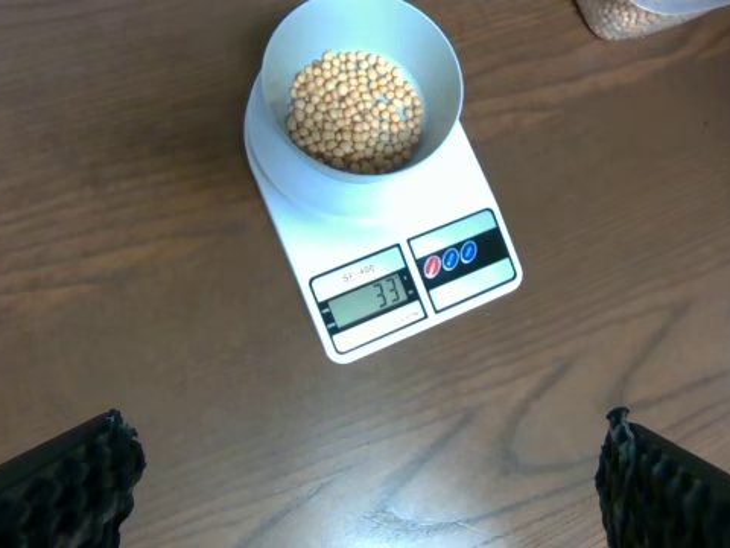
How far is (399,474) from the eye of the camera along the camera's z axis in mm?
339

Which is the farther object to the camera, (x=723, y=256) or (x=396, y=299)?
(x=723, y=256)

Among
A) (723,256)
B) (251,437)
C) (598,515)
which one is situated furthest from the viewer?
(723,256)

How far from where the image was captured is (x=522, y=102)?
39.6 centimetres

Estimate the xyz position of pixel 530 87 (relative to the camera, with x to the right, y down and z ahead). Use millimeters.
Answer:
(135, -152, 399)

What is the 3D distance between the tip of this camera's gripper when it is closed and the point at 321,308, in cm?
23.7

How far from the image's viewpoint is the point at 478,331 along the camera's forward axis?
14.24 inches

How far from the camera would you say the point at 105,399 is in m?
0.322

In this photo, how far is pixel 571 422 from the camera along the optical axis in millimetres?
360

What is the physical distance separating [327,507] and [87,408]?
16.9 centimetres

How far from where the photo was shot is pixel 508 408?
0.356 meters

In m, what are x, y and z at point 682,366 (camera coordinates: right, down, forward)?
(0.248, 0.072, 0.379)

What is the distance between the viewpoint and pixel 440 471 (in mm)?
343

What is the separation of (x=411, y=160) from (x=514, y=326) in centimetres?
14.5

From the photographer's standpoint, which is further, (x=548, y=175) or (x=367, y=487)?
(x=548, y=175)

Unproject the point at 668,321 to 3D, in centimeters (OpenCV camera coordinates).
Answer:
(23.9, 3.8, 38.3)

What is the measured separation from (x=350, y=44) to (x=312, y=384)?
0.231m

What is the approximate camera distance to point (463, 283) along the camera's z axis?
1.145ft

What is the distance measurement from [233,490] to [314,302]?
0.134m

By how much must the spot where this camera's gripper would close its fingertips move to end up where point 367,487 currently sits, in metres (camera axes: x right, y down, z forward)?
(0.001, 0.111, 0.239)

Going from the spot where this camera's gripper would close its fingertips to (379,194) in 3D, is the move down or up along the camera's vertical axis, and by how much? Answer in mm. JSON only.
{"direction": "up", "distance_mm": 82}

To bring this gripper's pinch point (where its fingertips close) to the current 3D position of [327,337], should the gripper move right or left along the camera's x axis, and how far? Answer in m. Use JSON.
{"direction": "left", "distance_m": 0.026}

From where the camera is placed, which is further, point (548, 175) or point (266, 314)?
point (548, 175)

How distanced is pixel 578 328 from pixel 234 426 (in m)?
0.260

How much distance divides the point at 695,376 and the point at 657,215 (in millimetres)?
131

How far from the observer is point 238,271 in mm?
346

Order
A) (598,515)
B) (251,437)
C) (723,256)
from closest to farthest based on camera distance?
(251,437) → (598,515) → (723,256)
